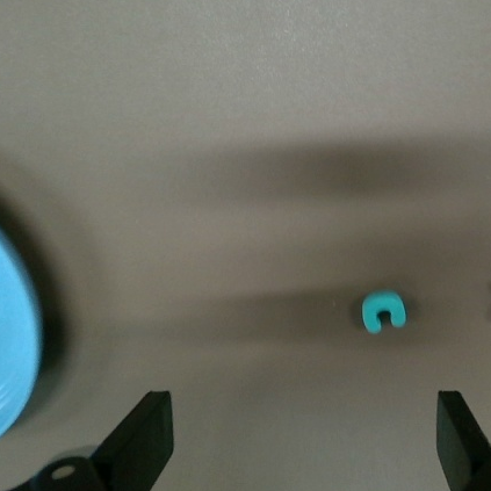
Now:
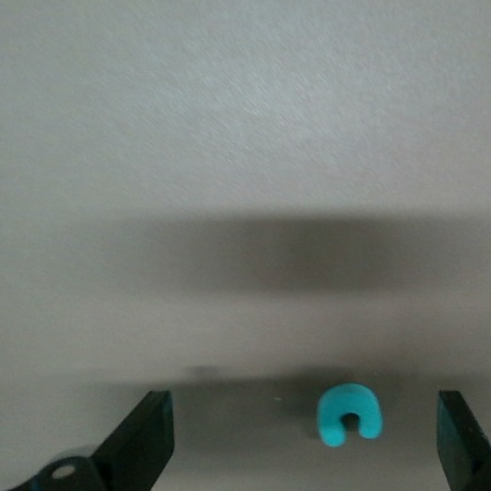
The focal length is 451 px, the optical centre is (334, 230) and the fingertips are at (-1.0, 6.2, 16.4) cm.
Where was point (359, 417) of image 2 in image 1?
[390, 313]
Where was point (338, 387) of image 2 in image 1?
[374, 292]
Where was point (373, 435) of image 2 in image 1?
[400, 325]
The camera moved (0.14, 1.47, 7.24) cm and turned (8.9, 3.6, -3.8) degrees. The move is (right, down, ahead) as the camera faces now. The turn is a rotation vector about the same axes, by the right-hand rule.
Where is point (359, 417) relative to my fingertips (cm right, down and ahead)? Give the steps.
Match in image 1: (390, 313)
Lens distortion: small
Corrected for the turn = (390, 313) rotated by (-8.9, -3.6, 3.8) degrees = (355, 390)
Disparity in y = 390 - 417 = -27 px
Pixels from centre = 390 - 230 = 160 px
Depth = (focal length * move down - pixels from centre * move ahead) / disparity = (451 * 1.47 - 160 * 7.24) / (-27) = (662.97 - 1158.4) / (-27) = -495.43 / (-27) = 18.3 cm
Right of the camera = (x - centre x) * depth / focal length = (359 - 334) * 18.3 / 451 = 1.0 cm
Down from the camera = (y - centre y) * depth / focal length = (417 - 230) * 18.3 / 451 = 7.6 cm
From the fingertips = (right, down, depth) - fingertips = (1.0, 7.6, 18.3) - (-1.0, 6.2, 16.4) = (2.0, 1.4, 1.9) cm
Would the fingertips close on that exact spot? no
